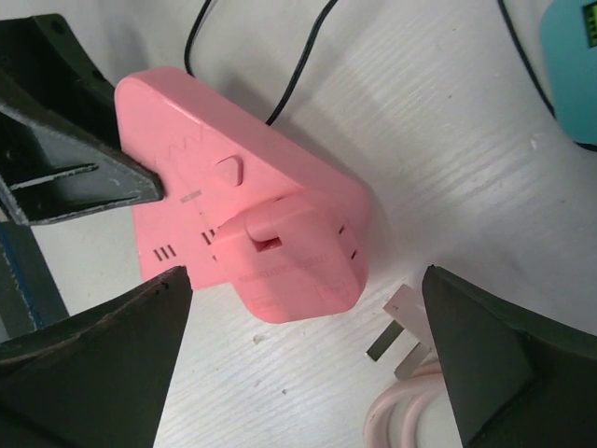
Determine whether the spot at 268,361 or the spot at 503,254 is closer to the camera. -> Should be the spot at 503,254.
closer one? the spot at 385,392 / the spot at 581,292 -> The spot at 581,292 is in front.
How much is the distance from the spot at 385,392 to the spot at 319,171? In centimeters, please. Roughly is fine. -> approx 11 cm
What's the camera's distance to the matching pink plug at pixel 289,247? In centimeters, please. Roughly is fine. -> Close to 17 cm.
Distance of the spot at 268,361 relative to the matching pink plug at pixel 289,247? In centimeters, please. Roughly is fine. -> I get 11 cm.
